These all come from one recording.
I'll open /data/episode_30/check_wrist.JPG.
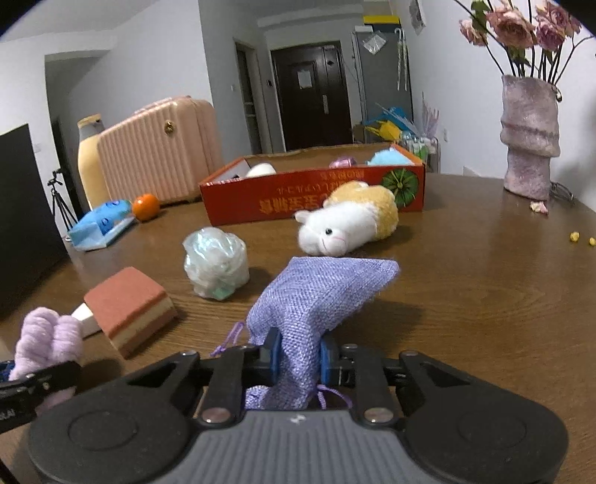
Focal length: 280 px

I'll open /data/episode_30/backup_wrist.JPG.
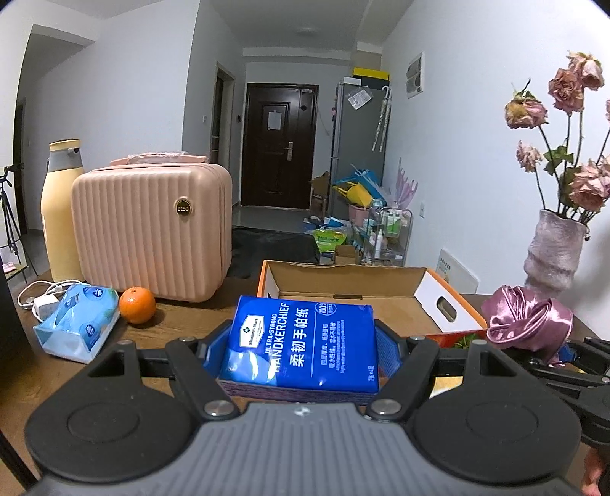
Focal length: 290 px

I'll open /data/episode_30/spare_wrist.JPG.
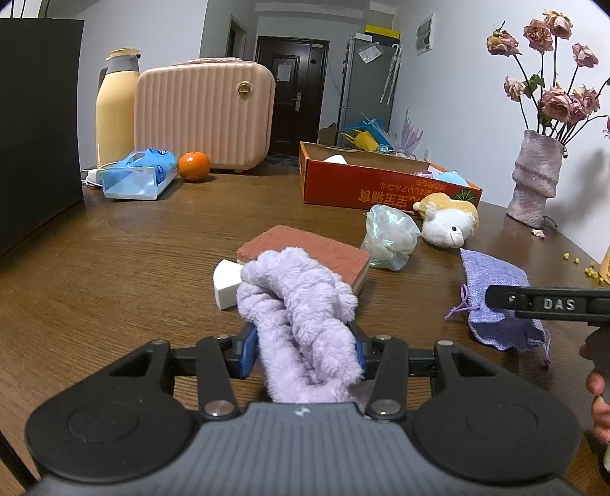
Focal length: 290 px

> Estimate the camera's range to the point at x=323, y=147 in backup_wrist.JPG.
449 cm.
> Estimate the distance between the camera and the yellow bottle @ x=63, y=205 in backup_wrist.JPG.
42 cm.
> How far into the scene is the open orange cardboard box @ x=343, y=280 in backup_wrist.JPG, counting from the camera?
54 cm.
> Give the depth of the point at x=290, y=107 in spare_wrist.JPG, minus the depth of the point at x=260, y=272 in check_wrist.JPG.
407 cm.
